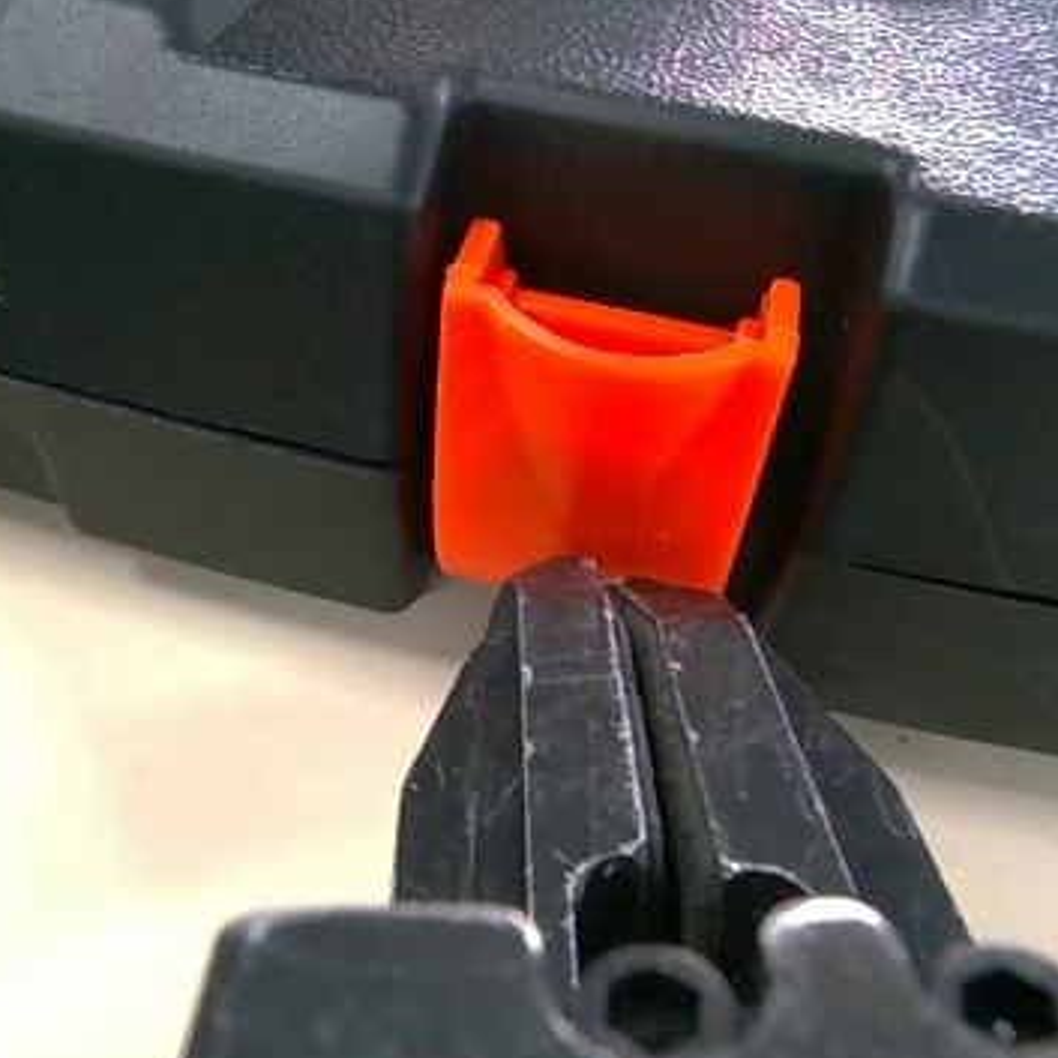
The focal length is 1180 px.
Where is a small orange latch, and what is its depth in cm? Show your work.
Position in the image: (609, 442)
Endpoints: (436, 390), (768, 457)
Apparent span = √((768 − 436)² + (457 − 390)²) = 339 px
Actual span ≈ 2.8 cm
Distance = focal length × actual span ÷ apparent span = 1180 × 2.8 ÷ 339 = 9.7 cm
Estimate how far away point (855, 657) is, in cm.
11.3
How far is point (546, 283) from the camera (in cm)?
10.1
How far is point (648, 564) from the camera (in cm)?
10.1
